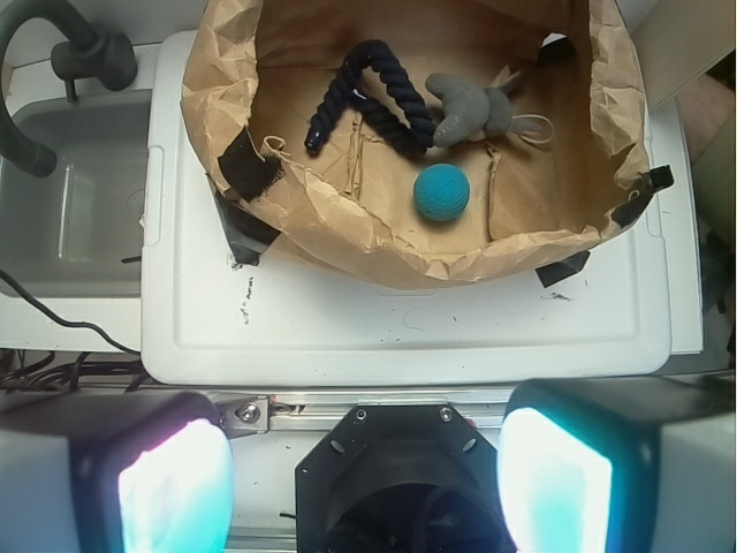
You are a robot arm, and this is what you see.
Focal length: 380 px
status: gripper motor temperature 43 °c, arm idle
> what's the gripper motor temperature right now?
the gripper motor is at 43 °c.
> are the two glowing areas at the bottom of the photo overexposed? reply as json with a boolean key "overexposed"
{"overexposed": true}
> Using depth, how far is the point at [121, 187] from the point at [324, 225]? Answer in a sentence.
The distance of the point at [121, 187] from the point at [324, 225] is about 9 inches.
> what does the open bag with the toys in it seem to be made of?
it looks like crinkled brown paper.
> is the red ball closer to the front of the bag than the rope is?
the ball is actually blue, and yes, it's closer to the front edge than the rope.
> how far between the point at [313, 131] and the white lid seen at [403, 327]
Answer in a sentence.
The vector from the point at [313, 131] to the white lid seen at [403, 327] has a length of 6 inches.
> The point at [495, 342] is how far from the camera? Answer in a sentence.
In camera coordinates, the point at [495, 342] has a depth of 11 inches.
